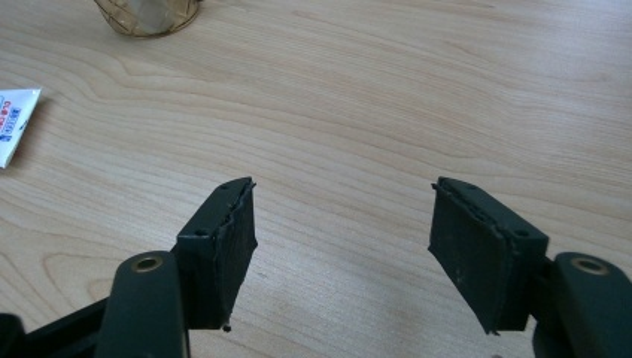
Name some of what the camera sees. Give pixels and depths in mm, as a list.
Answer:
- tube (15, 124): 183 mm

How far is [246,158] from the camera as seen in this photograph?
171mm

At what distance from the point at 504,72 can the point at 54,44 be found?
1.042 ft

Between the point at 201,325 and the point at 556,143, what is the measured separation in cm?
18.6

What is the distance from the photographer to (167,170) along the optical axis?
0.169m

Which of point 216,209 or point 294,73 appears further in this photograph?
point 294,73

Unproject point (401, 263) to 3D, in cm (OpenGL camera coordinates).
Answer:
(3.7, -3.5, -13.6)

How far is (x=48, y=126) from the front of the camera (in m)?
0.192

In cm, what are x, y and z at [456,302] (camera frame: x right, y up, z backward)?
(5.6, -4.8, -12.7)

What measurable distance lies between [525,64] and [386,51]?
0.087 metres

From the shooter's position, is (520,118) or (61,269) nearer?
(61,269)

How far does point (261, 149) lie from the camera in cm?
17.4

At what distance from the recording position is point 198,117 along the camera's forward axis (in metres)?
0.190

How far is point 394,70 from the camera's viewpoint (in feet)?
0.674

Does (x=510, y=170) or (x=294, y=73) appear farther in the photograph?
(x=294, y=73)

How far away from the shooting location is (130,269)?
2.63 inches

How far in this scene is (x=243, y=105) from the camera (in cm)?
19.4

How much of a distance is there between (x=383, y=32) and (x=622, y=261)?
0.186m
